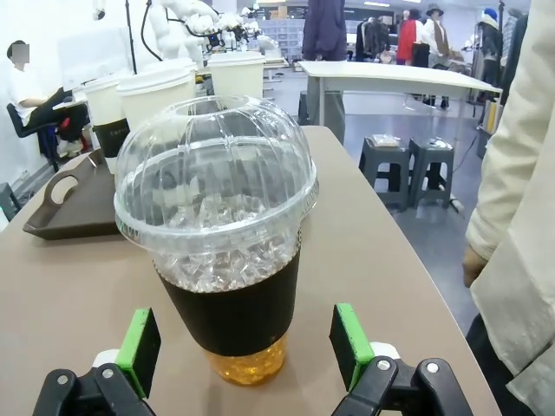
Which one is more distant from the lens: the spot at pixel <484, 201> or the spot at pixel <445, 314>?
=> The spot at pixel <484, 201> is the farther one.
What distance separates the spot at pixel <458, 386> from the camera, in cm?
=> It's about 7.1 centimeters away.
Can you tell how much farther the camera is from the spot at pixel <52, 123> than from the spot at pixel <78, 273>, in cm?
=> Looks like 198.7 centimeters.
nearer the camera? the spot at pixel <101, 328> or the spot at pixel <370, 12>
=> It's the spot at pixel <101, 328>.
